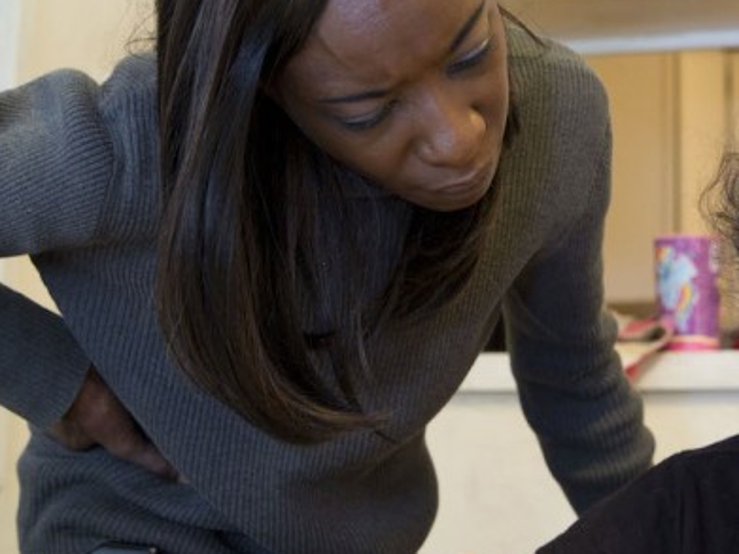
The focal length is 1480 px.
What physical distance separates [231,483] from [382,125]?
0.30 meters

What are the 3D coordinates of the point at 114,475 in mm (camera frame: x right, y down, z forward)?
(-176, 138, 1070)

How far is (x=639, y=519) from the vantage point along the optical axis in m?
0.91

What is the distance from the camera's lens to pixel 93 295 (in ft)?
3.32

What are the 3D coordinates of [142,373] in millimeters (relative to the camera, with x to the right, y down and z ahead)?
(-151, 64, 1023)

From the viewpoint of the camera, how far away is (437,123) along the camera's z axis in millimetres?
833

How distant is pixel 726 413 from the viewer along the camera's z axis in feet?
5.57

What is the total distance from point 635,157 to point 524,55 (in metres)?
1.64

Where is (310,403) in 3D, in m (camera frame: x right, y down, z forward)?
(-0.04, 0.08, 0.94)

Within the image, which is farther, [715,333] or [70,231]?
[715,333]

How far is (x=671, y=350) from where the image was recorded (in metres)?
1.75

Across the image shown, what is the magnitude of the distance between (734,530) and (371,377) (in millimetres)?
268

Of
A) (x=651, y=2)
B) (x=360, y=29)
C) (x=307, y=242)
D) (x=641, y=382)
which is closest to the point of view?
(x=360, y=29)

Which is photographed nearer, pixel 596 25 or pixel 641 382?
pixel 641 382

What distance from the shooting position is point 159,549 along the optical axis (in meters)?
1.06

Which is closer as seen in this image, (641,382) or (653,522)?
(653,522)

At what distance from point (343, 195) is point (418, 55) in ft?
0.58

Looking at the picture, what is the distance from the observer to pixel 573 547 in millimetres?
908

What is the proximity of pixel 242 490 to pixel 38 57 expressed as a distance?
1021 mm

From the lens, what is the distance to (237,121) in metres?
0.85

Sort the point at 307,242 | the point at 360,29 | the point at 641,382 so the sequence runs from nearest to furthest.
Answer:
1. the point at 360,29
2. the point at 307,242
3. the point at 641,382

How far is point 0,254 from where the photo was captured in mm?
978

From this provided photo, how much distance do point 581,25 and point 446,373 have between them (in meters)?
1.19
